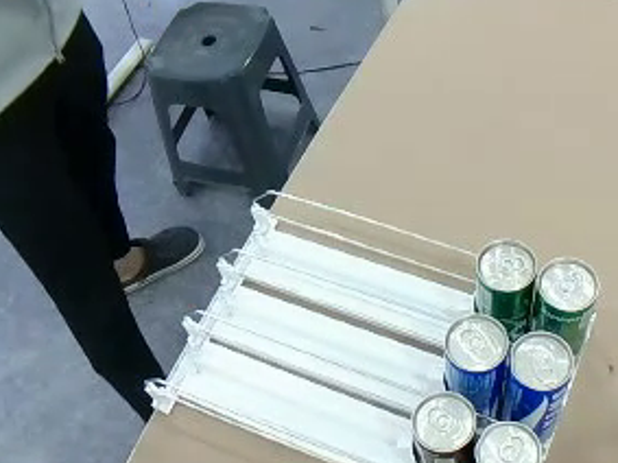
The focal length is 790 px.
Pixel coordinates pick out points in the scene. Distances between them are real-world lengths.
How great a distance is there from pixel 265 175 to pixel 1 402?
871 millimetres

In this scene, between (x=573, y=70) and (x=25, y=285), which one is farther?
(x=25, y=285)

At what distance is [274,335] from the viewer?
2.596 feet

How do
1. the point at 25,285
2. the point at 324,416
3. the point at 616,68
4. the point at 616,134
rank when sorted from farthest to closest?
the point at 25,285 > the point at 616,68 > the point at 616,134 > the point at 324,416

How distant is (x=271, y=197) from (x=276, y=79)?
34.3 centimetres

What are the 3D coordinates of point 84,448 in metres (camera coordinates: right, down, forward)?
(-0.534, 0.487, 1.732)

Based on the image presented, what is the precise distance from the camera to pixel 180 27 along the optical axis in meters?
1.84

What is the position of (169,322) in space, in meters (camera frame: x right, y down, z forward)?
(-0.340, 0.212, 1.874)

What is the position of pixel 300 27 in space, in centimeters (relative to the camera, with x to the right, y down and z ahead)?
(-3.7, -62.7, 236.4)

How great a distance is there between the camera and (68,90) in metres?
1.29

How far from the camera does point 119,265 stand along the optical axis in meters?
1.88

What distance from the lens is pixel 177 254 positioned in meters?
1.93

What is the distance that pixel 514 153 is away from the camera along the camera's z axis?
0.88 metres

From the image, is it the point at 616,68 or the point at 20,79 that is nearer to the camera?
the point at 616,68

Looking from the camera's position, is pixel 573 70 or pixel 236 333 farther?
pixel 573 70

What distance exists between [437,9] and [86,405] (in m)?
1.25

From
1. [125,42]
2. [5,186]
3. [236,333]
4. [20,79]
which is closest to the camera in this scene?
[236,333]

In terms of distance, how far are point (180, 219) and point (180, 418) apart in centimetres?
131.7

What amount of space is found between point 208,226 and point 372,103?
3.678ft

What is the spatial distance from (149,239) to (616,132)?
131.2cm

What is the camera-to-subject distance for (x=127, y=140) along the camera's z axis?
224.8cm

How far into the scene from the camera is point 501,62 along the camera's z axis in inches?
37.99

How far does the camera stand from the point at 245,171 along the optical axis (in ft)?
6.44
